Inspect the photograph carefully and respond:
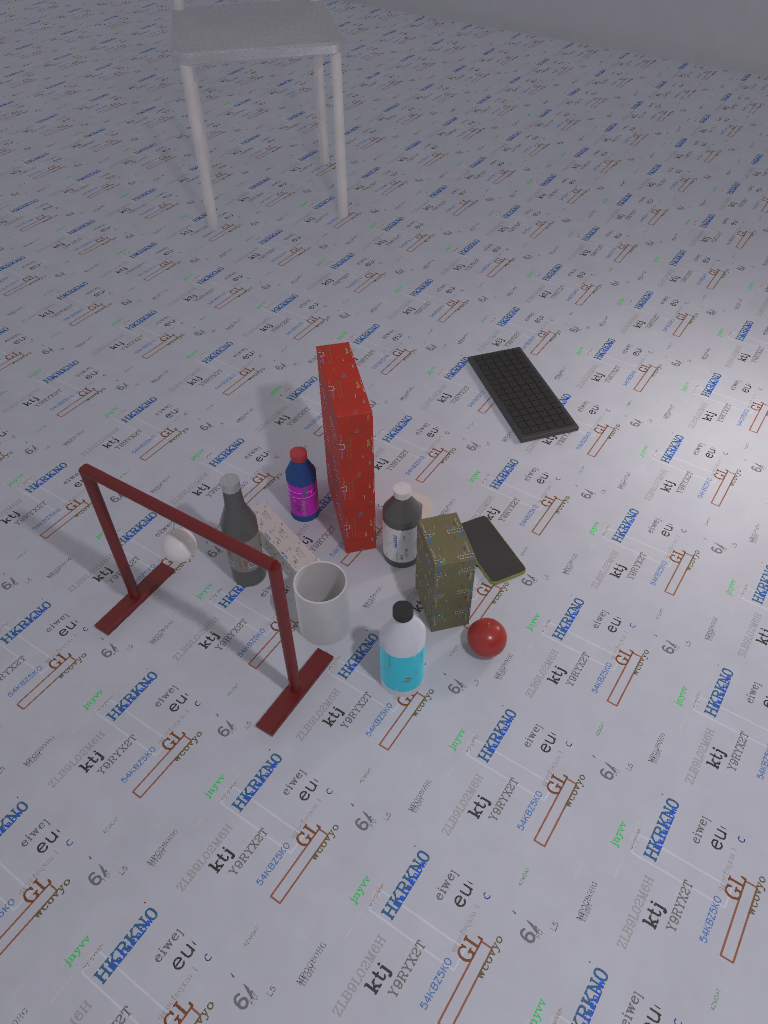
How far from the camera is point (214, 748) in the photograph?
45.37 inches

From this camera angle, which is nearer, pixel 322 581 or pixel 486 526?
pixel 322 581

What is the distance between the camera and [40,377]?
1.779 metres

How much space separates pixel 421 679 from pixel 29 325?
1382 millimetres

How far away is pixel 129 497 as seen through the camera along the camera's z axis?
1.076 metres

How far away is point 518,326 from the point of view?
1.901 meters

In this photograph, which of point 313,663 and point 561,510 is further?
point 561,510

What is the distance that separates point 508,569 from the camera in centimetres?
136.9

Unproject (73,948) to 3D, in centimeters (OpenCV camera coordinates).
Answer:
(-38.6, 54.3, 97.1)

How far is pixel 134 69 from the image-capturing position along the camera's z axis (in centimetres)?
321.5

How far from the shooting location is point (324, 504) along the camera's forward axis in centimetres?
149.4

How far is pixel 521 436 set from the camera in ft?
5.256

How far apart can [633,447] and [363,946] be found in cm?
106.4

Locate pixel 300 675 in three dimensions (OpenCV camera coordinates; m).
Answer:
(-0.131, 0.256, 1.222)

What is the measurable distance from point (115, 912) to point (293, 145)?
2.428 meters

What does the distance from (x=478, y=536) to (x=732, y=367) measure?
809 millimetres

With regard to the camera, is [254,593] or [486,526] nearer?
[254,593]
